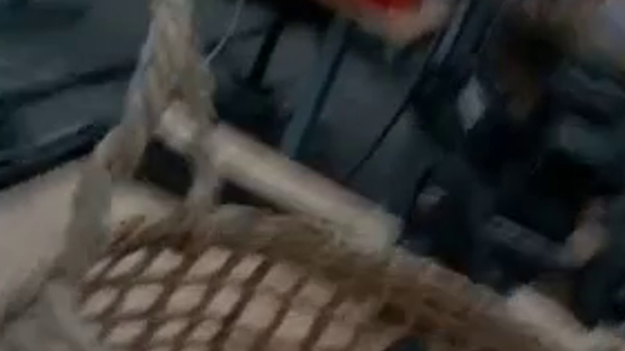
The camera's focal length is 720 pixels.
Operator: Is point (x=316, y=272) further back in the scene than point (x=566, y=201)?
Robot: No
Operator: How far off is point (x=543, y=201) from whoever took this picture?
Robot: 50.5 cm
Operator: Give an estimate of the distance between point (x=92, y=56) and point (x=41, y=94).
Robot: 36.8 cm
